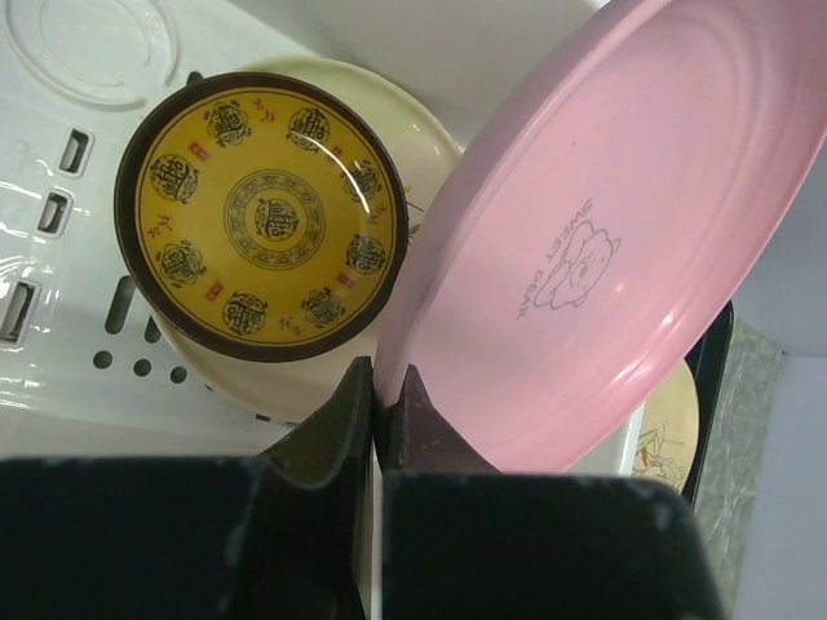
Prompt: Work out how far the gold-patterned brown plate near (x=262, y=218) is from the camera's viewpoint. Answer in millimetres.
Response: 272 mm

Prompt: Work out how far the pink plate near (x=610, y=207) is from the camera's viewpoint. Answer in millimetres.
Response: 167 mm

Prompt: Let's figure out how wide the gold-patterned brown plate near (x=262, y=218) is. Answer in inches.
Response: 5.9 in

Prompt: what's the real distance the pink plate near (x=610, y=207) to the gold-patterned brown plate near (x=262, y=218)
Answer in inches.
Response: 7.1 in

